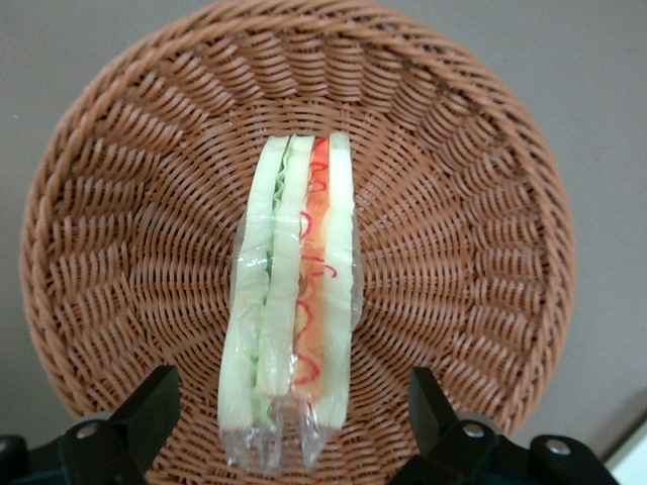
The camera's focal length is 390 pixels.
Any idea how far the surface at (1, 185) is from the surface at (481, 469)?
Approximately 30.6 centimetres
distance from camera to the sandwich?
Approximately 15.1 centimetres
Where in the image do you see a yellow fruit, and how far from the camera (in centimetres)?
The camera can't see the yellow fruit from here.
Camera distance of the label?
I don't see a label.
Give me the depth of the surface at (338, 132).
Approximately 21.5 centimetres
